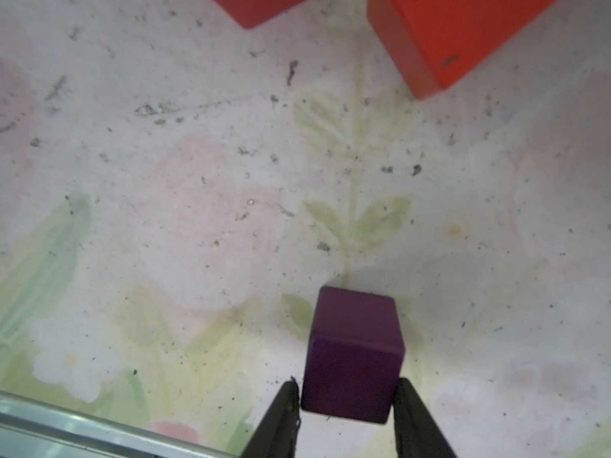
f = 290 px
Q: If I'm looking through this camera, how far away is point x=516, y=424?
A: 11.7 cm
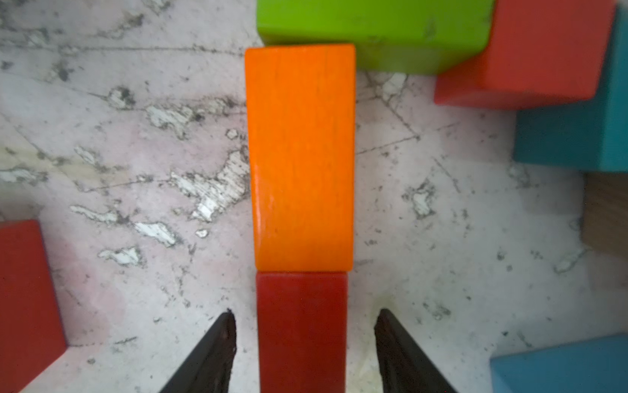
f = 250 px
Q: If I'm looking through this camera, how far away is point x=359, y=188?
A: 10.2 cm
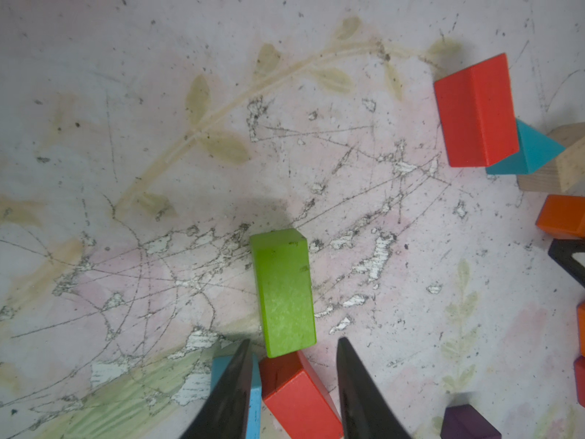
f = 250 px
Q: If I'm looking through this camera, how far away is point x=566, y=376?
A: 26.8 cm
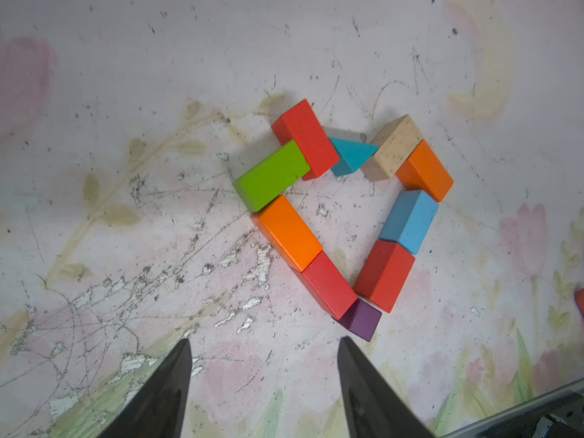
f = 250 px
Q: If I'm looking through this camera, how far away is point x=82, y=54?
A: 17.2 cm
